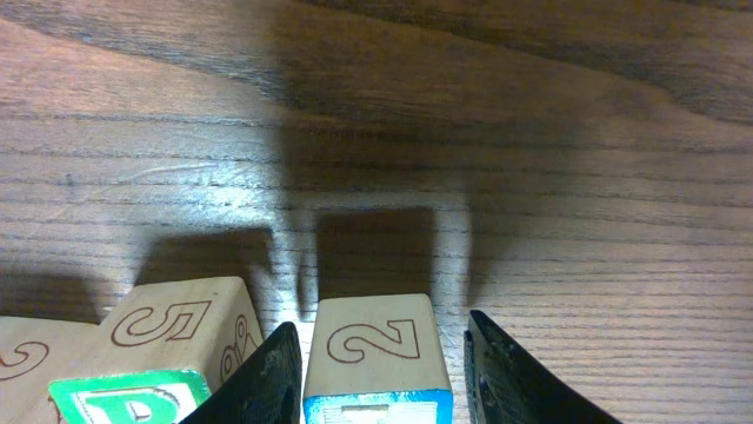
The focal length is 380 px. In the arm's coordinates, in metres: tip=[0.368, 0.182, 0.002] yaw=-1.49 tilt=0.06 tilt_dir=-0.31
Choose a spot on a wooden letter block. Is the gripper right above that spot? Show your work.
Wooden letter block: pixel (378, 382)
Going straight down, the gripper lands at: (371, 350)
Offset right in the image ≈ 0.002 m
Offset up in the image ≈ 0.007 m (measured in the arm's xy plane; from this camera angle, the point appears below the landing spot)
Image right, in the arm's axes = (cos(yaw), sin(yaw)) = (cos(-1.49), sin(-1.49)) = (0.081, -0.997)
Image up, in the arm's axes = (-sin(yaw), cos(yaw)) = (0.997, 0.081)
Move = offset right * image right + offset up * image up = 0.002 * (0.081, -0.997) + 0.007 * (0.997, 0.081) = (0.007, -0.001) m
New position = tip + move = (0.368, 0.182) + (0.007, -0.001) = (0.375, 0.181) m
Length of the move = sqrt(0.007^2 + (-0.001)^2) = 0.007 m
Lined up (within 0.02 m)? 0.007 < 0.02, so yes
